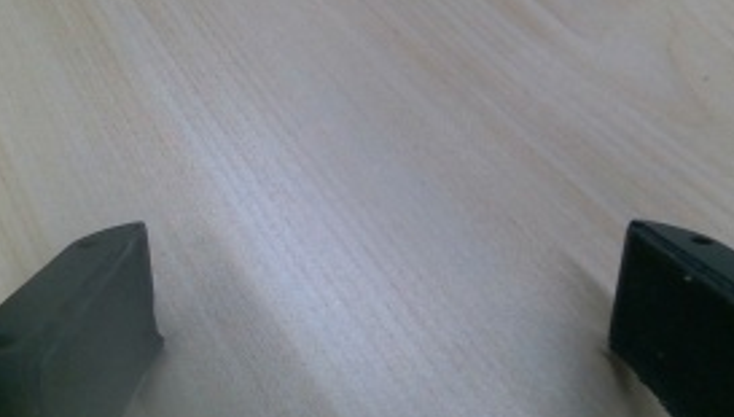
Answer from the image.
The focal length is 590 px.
Question: Could you estimate how far the point at (243, 213) is from the camera?
Answer: roughly 113 millimeters

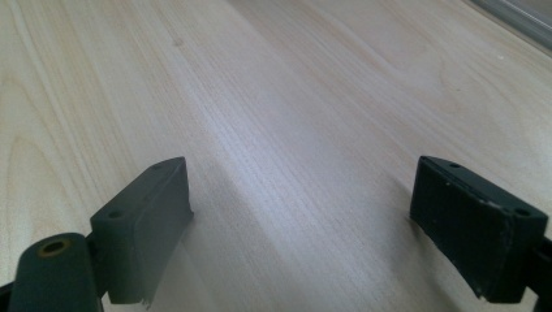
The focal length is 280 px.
Question: Could you estimate how far the point at (258, 213) is from the camera?
Answer: roughly 102 millimeters

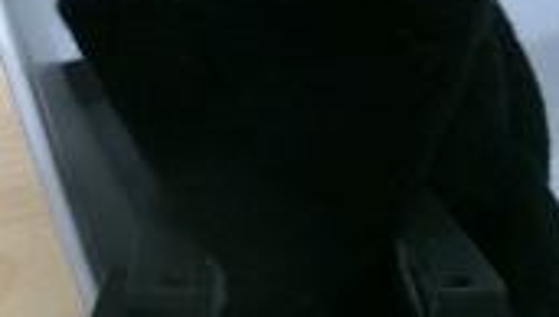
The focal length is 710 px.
Question: Could you estimate how far the point at (449, 289) is from the camera?
Answer: roughly 78 millimeters

